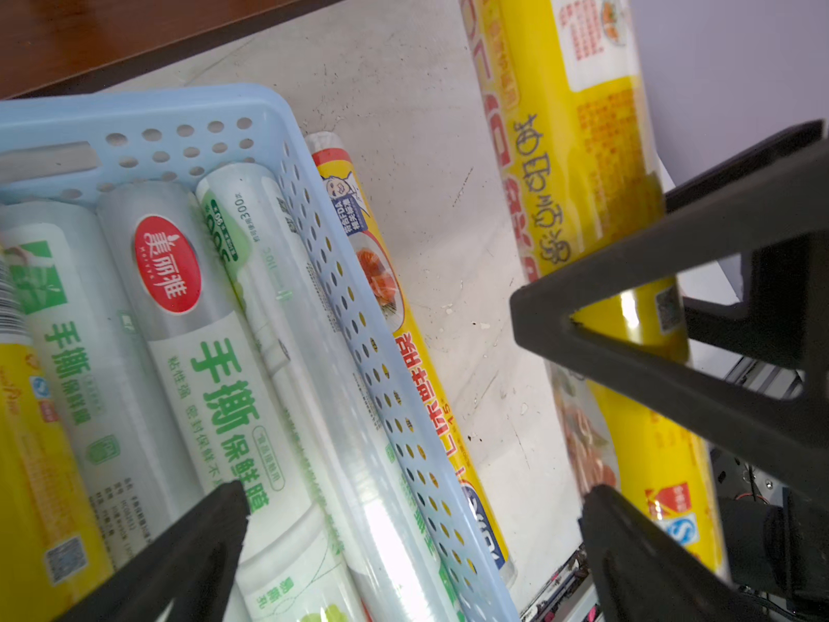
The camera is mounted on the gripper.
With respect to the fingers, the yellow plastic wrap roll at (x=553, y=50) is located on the right.
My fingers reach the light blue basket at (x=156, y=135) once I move 13.3 centimetres left, 8.1 centimetres up and 13.1 centimetres forward.
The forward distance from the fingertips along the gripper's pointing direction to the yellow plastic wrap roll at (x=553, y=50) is 4.2 centimetres.
